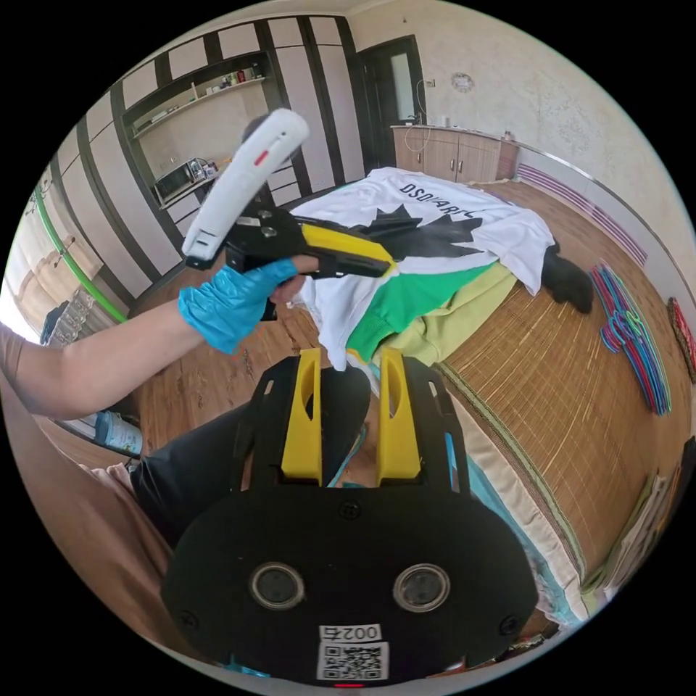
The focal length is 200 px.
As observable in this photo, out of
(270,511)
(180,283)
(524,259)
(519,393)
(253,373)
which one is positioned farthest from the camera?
(180,283)

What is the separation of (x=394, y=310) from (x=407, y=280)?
63 mm

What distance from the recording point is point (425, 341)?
317 mm

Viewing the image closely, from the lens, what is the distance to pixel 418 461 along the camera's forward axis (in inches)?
2.41

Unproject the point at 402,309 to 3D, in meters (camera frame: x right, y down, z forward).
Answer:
(0.081, -0.064, 0.307)

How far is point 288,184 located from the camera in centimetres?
237.4

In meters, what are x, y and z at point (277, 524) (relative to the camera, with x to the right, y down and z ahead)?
(-0.019, 0.045, 0.039)

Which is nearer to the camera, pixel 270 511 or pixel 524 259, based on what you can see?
pixel 270 511

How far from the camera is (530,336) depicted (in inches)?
12.73

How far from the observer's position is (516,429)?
0.24m

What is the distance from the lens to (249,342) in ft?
4.14

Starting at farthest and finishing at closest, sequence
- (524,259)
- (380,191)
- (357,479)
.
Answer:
(357,479), (380,191), (524,259)

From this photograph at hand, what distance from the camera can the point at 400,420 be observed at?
2.94 inches

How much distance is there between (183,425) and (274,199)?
3.10 meters

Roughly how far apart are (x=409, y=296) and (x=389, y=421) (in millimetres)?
276

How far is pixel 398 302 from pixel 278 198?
10.875ft

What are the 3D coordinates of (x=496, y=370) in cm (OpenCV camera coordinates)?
(25.4, 3.6, 30.1)

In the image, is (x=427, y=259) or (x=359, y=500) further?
(x=427, y=259)

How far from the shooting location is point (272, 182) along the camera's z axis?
7.306 ft

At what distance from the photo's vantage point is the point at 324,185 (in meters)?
2.64

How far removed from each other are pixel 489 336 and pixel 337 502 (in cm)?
40.5

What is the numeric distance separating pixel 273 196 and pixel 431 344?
11.010 feet

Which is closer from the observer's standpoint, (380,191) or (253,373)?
(380,191)
